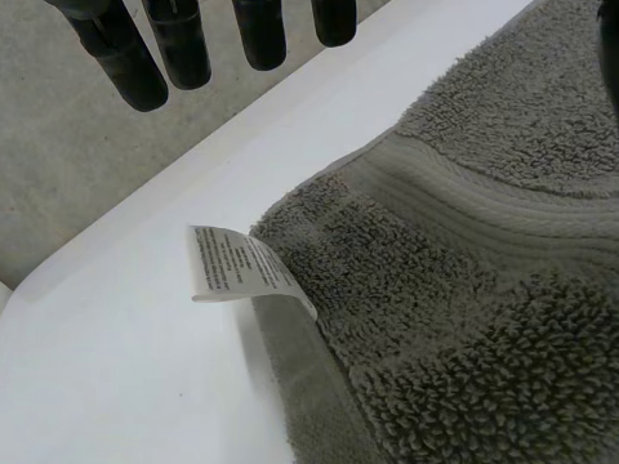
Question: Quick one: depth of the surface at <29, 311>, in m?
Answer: 0.494

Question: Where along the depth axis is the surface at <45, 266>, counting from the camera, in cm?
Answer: 60.2

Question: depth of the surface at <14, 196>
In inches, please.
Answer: 23.5

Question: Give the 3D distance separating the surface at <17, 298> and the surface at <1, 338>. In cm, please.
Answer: 9.6

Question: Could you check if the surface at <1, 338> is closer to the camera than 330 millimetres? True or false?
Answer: False.

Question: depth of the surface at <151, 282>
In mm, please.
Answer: 352

